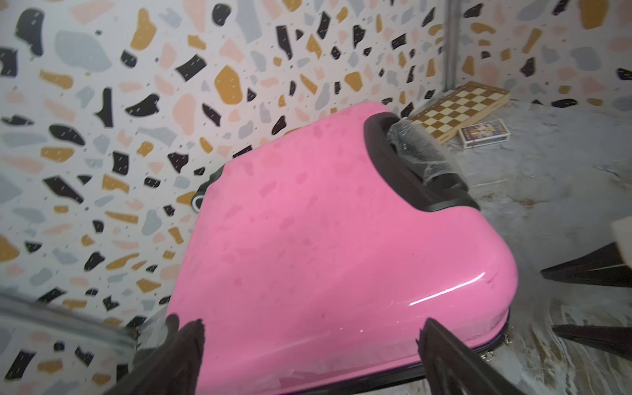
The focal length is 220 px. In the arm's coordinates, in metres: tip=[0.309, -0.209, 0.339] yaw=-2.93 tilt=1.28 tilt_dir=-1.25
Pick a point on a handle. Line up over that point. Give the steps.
Handle: pixel (417, 157)
Where the gripper would land: (362, 374)
Gap right in the image ≈ 0.104 m
Gap up in the image ≈ 0.204 m
Image right, in the arm's axes = (cos(yaw), sin(yaw)) = (cos(-2.93), sin(-2.93)) = (-0.978, -0.210)
Image up, in the arm's axes = (-sin(yaw), cos(yaw)) = (0.210, -0.978)
Move = gap right × image right + gap up × image up = 0.104 × (-0.978, -0.210) + 0.204 × (0.210, -0.978) = (-0.059, -0.221) m
Goal = tip + move = (0.309, -0.209) + (-0.059, -0.221) = (0.250, -0.430) m
Length of the move = √((-0.059)² + (-0.221)²) = 0.229 m
Lined up before moving (within 0.02 m)? 0.229 ≥ 0.02, so no
